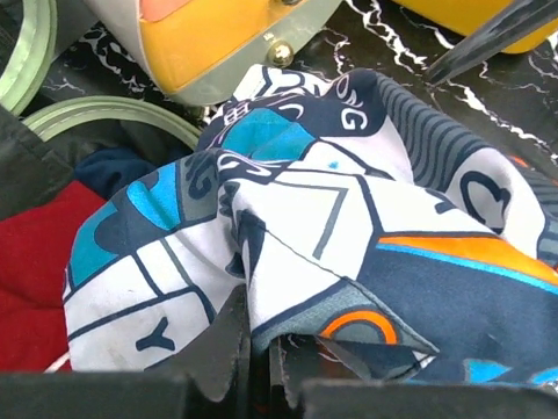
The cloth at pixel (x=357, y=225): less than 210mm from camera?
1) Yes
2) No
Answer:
1
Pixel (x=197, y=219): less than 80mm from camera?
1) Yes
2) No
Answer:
2
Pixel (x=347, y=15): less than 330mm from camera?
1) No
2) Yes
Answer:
1
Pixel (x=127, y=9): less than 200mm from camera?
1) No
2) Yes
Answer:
1
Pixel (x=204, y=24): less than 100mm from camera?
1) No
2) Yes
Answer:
1
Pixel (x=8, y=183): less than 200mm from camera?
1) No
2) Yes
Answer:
1
